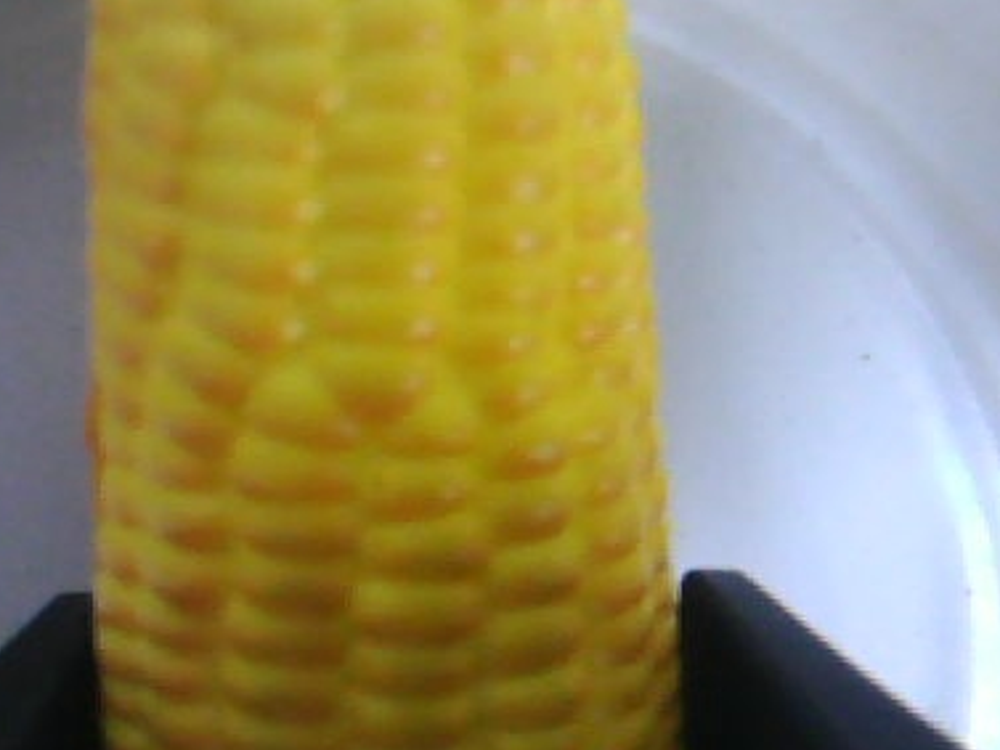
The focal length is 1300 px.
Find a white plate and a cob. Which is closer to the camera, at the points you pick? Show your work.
White plate: at (964, 255), depth ≈ 13.3 cm
Cob: at (385, 579), depth ≈ 8.7 cm
Compare the depths: 8.7 < 13.3
Closer to the camera: cob
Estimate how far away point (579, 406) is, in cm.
9.0
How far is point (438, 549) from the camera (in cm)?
8.7
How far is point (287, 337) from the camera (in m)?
0.086
